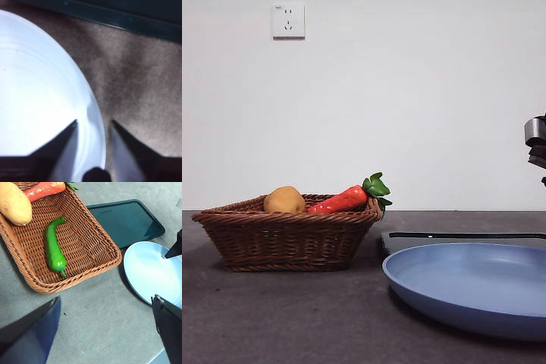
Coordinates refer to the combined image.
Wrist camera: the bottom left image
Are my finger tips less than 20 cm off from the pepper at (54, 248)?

no

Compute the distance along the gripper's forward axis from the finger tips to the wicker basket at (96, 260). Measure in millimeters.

281 mm

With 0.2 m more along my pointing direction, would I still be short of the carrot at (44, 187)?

yes

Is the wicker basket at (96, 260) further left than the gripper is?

yes

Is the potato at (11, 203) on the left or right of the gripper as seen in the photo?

left

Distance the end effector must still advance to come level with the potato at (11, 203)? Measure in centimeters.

26.2 cm

